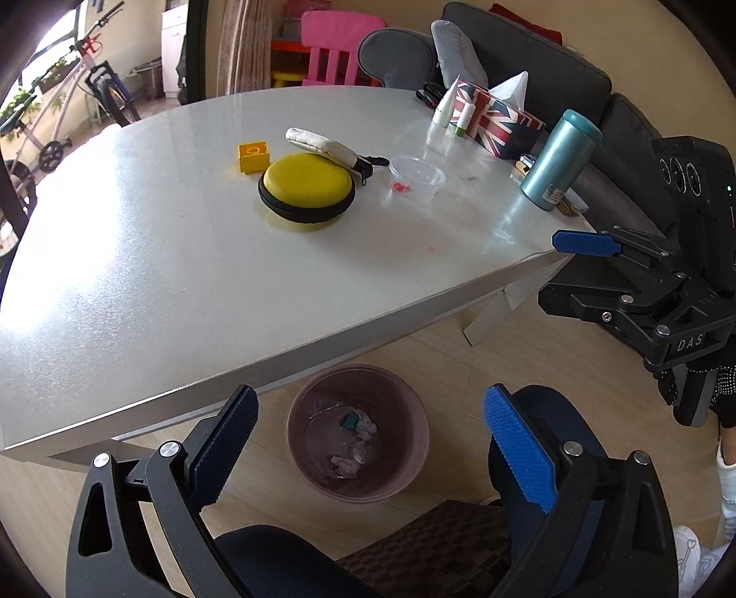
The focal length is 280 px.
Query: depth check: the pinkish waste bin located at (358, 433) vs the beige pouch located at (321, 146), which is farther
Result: The pinkish waste bin.
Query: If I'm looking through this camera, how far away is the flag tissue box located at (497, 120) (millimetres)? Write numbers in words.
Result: Three hundred seventy-two millimetres.
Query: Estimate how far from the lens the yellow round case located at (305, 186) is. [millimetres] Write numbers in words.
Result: One hundred ninety-nine millimetres.
